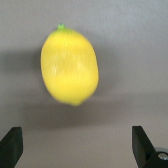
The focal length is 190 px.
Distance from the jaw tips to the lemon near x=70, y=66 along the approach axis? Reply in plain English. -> About 2.4 centimetres.
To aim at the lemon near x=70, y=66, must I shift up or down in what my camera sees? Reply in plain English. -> Up in the wrist-cam view.
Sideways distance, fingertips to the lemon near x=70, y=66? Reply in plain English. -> 0.8 centimetres left, roughly.
